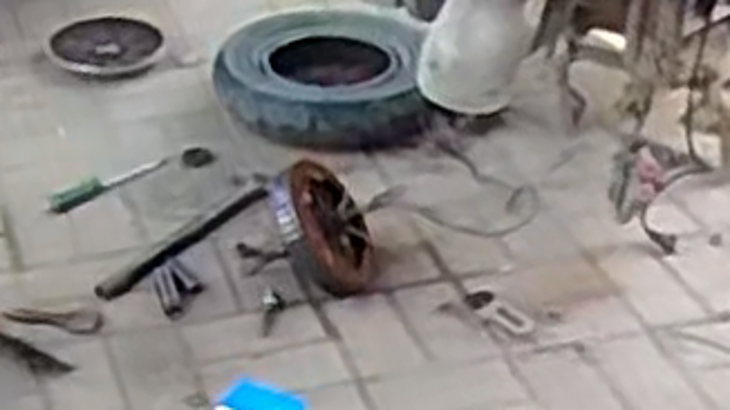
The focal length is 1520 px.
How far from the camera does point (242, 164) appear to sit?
2.385 meters

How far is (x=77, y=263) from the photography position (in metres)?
2.175

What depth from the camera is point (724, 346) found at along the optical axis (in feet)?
6.570

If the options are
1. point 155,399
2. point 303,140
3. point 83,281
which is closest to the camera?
point 155,399

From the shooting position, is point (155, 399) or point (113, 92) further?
point (113, 92)

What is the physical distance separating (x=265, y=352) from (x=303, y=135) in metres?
0.510

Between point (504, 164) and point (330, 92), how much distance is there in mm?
295

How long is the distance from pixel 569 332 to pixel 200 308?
50.1 cm

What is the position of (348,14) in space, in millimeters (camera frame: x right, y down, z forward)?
(-30, -321, 2593)

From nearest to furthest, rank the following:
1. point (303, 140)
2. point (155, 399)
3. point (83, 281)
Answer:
point (155, 399)
point (83, 281)
point (303, 140)

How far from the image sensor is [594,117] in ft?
8.028

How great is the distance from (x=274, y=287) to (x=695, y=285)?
1.885 ft

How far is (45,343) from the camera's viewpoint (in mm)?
2030

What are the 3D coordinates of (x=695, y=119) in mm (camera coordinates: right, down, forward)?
(495, -127, 2359)

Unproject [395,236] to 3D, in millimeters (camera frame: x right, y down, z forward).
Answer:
(41, 44, 2135)

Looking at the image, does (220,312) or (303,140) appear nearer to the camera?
(220,312)

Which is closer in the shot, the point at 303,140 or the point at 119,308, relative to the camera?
the point at 119,308

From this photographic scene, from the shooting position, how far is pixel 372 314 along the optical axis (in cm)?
208.5

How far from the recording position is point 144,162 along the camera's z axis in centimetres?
242.3

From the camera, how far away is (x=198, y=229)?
2.244 meters

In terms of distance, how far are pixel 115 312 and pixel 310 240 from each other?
11.65 inches

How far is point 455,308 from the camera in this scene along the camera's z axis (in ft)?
6.876

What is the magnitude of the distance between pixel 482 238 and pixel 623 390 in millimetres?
334
